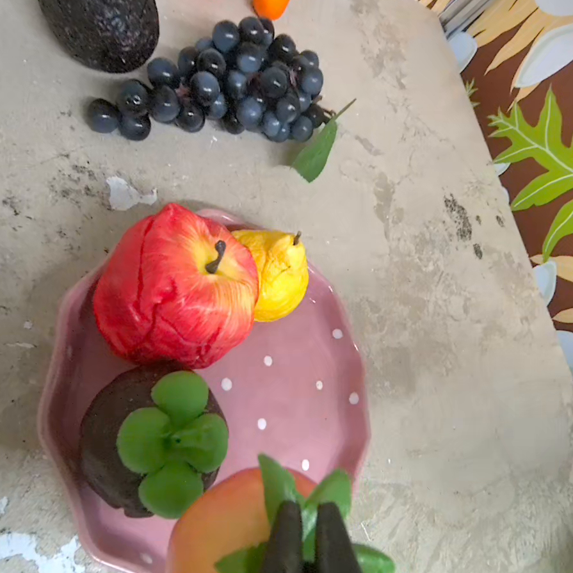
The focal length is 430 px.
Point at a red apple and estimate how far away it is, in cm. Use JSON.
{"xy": [175, 296], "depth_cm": 17.4}
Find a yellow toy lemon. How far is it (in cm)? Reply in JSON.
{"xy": [277, 248], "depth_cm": 23.1}
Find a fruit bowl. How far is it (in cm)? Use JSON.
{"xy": [285, 384], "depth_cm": 27.6}
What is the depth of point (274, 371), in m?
0.273
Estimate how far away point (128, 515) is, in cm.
16.8
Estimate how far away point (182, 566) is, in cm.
11.2
